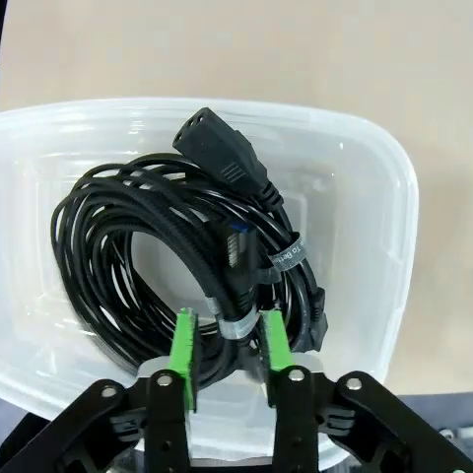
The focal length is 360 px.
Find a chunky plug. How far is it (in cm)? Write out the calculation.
Location: (224, 159)
Edge pixels: (214, 179), (245, 138)
Apparent size = √((245 - 214)² + (179 - 138)²) = 51 px
Physical size ≈ 2.3 cm
Depth = focal length · physical size / apparent size = 360 · 2.3 / 51 = 16.2 cm
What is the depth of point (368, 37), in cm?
23.2
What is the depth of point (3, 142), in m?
0.24
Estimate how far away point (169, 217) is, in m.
0.17
